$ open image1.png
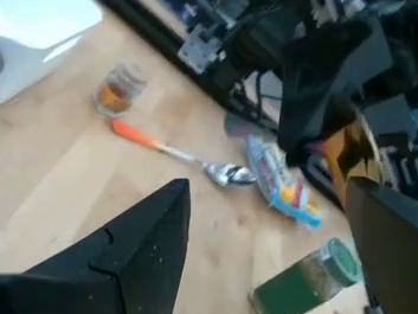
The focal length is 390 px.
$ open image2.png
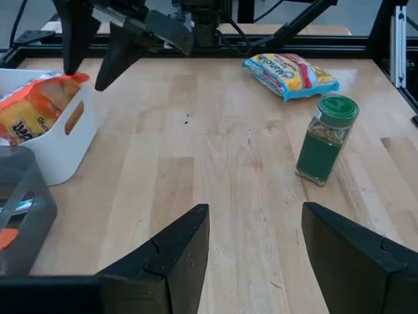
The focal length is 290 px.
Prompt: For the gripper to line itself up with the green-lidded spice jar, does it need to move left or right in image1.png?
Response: right

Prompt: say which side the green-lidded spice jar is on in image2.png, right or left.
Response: right

